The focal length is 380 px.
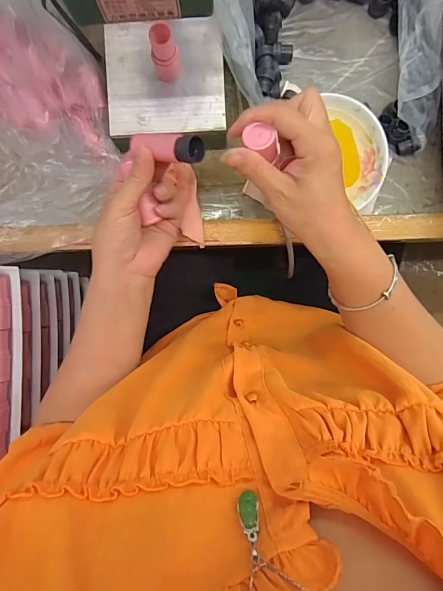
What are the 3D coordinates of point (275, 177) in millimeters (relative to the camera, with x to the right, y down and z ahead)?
(40, -89, 282)

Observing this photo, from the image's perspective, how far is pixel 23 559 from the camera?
180 millimetres

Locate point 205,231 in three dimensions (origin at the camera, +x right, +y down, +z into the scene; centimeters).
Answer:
(-1.7, -7.1, 42.0)

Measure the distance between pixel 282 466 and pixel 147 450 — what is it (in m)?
0.082

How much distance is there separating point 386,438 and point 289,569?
0.094m

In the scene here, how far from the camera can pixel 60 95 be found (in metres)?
0.392

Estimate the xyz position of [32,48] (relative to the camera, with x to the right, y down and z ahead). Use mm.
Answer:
(-180, -236, 359)

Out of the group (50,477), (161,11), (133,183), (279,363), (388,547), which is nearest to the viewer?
(388,547)

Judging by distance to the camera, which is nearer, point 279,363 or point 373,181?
point 279,363

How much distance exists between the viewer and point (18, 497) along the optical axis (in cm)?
20.1

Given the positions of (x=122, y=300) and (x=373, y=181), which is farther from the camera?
(x=373, y=181)

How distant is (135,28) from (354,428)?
0.427 m

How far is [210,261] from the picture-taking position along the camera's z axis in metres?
0.528

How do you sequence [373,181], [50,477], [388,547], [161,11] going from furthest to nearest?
[373,181], [161,11], [50,477], [388,547]

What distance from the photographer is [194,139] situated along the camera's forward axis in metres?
0.285

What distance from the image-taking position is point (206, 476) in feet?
0.703

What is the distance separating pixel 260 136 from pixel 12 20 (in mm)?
263

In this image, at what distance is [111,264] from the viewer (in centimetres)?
32.3

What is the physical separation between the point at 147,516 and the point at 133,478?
2.6 cm

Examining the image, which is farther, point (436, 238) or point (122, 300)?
point (436, 238)

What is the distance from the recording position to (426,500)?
19.5cm

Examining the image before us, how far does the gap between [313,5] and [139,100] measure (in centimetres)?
23.8

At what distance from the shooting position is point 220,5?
0.365 meters
